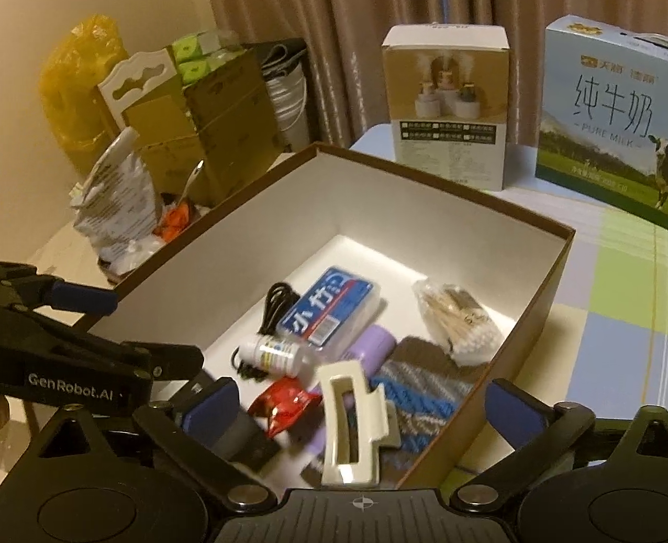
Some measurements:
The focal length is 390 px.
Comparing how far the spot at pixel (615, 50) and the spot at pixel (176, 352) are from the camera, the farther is the spot at pixel (615, 50).
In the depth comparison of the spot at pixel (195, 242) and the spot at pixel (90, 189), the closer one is the spot at pixel (195, 242).
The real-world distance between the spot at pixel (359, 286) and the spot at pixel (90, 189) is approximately 85 centimeters.
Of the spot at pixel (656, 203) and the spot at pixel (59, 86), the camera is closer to the spot at pixel (656, 203).
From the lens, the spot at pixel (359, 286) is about 34 centimeters away.
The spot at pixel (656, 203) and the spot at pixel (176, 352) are 49 centimeters apart.
